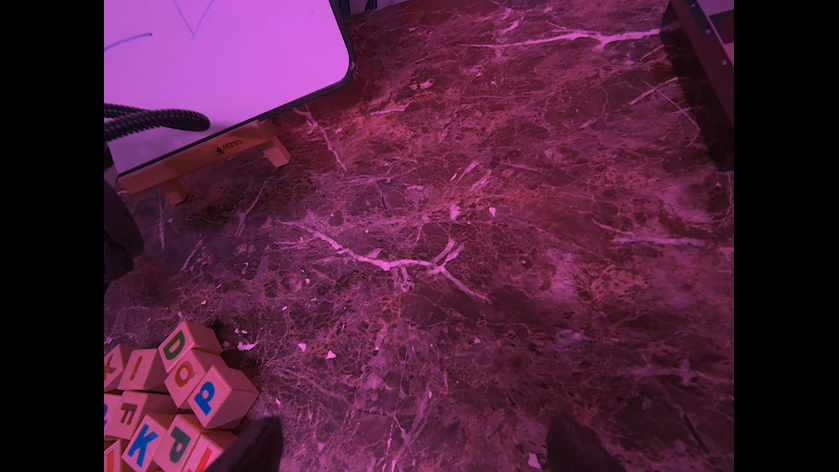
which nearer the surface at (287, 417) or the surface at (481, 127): surface at (287, 417)
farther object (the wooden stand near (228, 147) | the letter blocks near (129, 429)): wooden stand
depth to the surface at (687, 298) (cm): 18.5
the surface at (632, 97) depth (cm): 26.4
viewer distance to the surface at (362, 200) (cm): 30.0
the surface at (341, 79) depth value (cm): 30.7
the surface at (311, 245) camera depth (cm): 29.3
